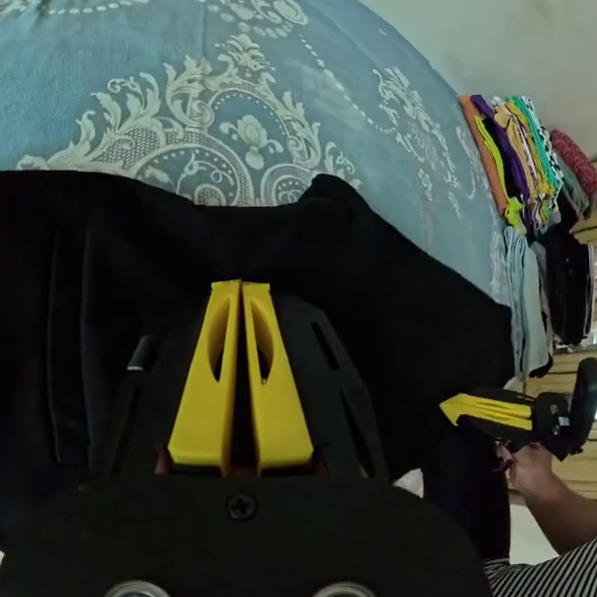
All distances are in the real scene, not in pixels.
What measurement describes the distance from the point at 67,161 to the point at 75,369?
0.672 feet

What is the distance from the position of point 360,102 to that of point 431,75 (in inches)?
31.95

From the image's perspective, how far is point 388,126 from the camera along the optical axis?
1.849 ft

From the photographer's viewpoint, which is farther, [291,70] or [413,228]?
[413,228]

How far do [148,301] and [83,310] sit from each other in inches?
2.00

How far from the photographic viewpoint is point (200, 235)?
0.749 feet

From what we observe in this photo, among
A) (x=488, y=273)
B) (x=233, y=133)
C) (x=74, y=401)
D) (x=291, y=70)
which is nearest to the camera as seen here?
(x=74, y=401)

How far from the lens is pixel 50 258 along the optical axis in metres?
0.146

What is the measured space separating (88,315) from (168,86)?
29.9 cm

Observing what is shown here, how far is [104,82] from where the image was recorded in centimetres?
21.4

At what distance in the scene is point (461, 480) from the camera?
0.609 meters

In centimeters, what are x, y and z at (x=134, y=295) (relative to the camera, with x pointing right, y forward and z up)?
(-12.3, 18.8, 0.3)

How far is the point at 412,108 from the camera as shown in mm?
684

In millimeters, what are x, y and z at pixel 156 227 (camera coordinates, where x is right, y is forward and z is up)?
(-114, 204, 59)

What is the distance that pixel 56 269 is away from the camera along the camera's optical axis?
150 millimetres

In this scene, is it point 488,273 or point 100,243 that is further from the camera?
point 488,273

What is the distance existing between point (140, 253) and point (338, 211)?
25.1 cm

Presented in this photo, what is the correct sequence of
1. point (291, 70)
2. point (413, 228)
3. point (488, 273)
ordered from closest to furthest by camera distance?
point (291, 70) → point (413, 228) → point (488, 273)

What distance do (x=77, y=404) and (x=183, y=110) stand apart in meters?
0.334

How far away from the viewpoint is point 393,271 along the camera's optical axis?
0.438m

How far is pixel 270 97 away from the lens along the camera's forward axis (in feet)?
1.191

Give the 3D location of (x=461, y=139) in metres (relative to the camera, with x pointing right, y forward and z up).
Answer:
(0.685, 0.942, 0.618)

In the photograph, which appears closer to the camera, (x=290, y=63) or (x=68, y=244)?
(x=68, y=244)
